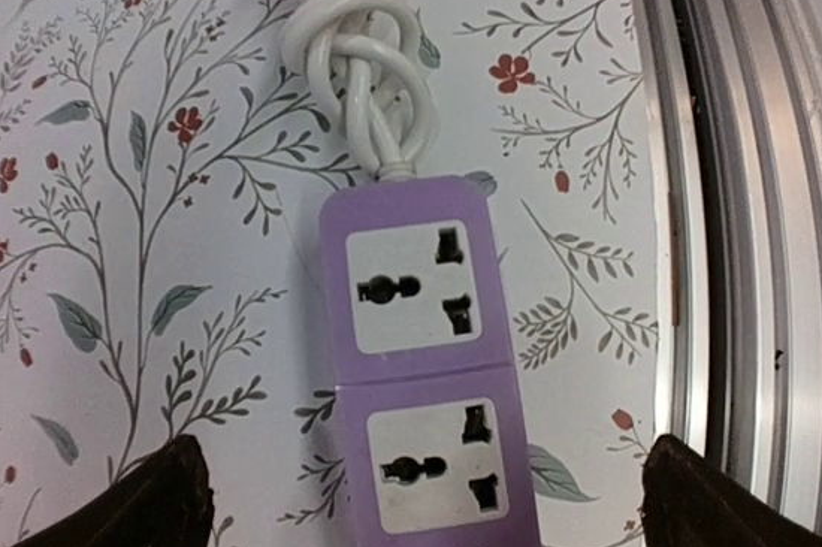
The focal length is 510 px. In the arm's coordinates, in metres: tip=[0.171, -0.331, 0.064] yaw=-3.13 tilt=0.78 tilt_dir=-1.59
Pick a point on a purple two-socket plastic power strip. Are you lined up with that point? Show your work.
Purple two-socket plastic power strip: pixel (377, 383)
Where the gripper would land if it went straight down: (421, 455)
Error right in the picture ≈ -0.012 m
Error up in the picture ≈ 0.019 m
Picture right, in the arm's axes = (cos(yaw), sin(yaw)) = (cos(-3.13), sin(-3.13)) = (-1.000, -0.012)
Picture up, in the arm's axes = (-sin(yaw), cos(yaw)) = (0.012, -1.000)
Move = error right × picture right + error up × picture up = -0.012 × (-1.000, -0.012) + 0.019 × (0.012, -1.000) = (0.012, -0.019) m
New position = tip + move = (0.171, -0.331) + (0.012, -0.019) = (0.183, -0.350) m
Distance to move = √(0.012² + (-0.019)²) = 0.022 m
Lined up (within 0.02 m)? 0.022 ≥ 0.02, so no
